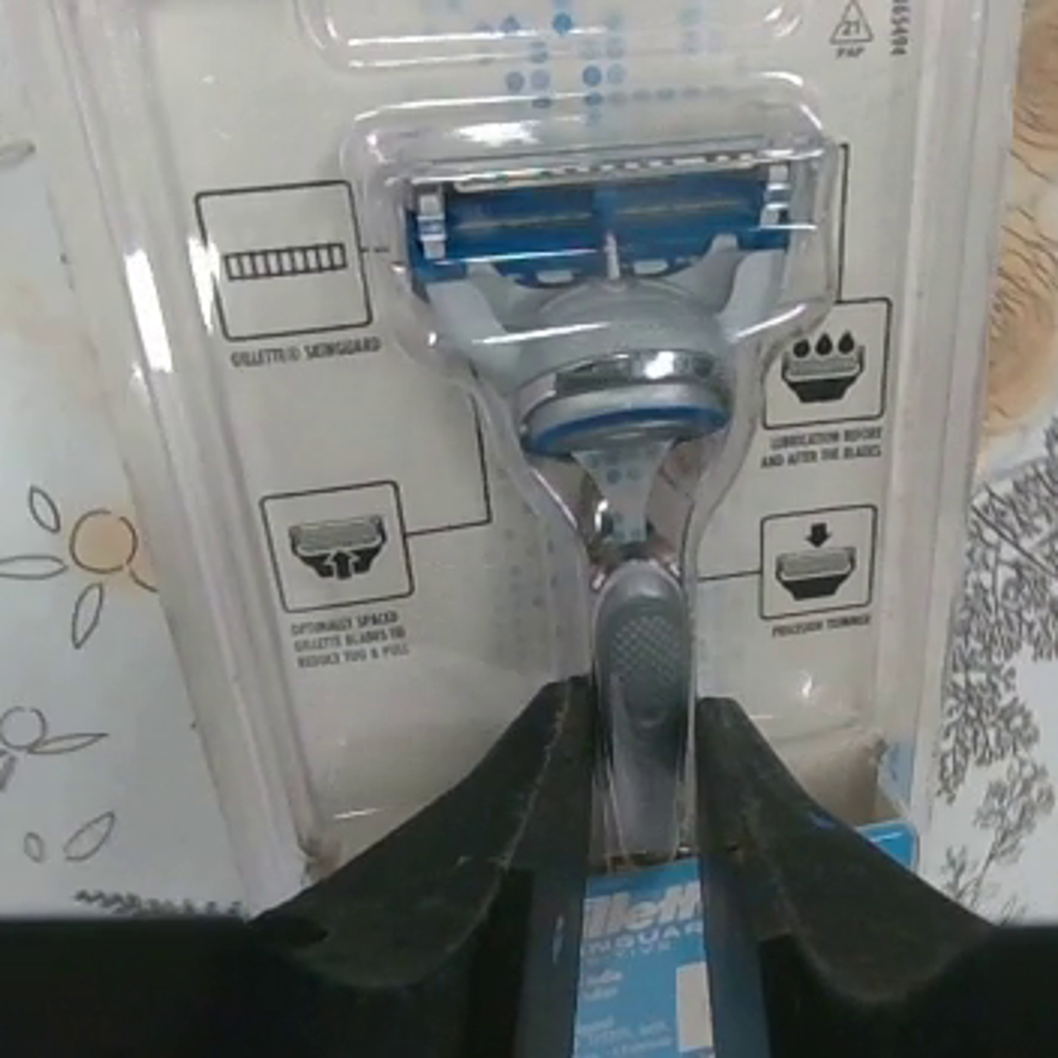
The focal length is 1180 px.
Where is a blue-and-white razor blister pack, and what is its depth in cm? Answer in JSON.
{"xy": [527, 205], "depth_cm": 11.7}
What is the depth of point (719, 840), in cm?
10.1
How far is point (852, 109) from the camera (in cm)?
12.7
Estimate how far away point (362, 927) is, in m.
0.08
